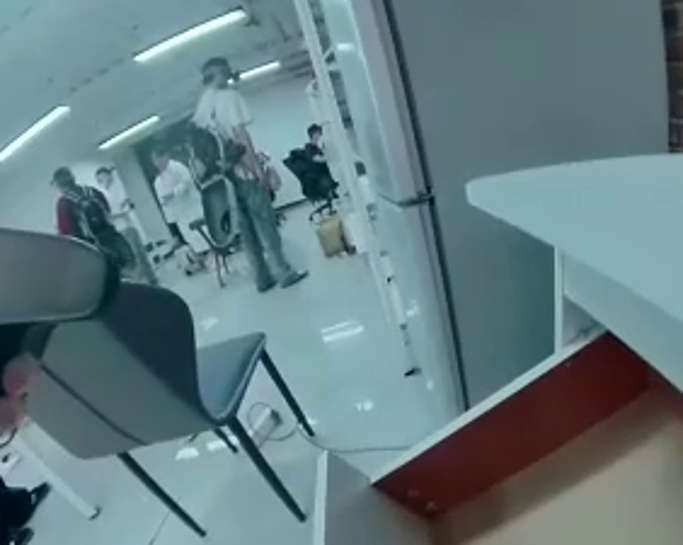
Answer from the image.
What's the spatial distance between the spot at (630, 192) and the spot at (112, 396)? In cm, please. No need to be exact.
72 cm
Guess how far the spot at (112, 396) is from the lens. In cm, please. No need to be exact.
57 cm
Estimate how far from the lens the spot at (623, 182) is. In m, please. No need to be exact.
0.18 m
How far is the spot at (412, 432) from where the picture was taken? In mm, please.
1068 mm
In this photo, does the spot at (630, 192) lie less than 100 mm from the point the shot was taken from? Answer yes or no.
no
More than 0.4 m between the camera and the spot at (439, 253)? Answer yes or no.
yes
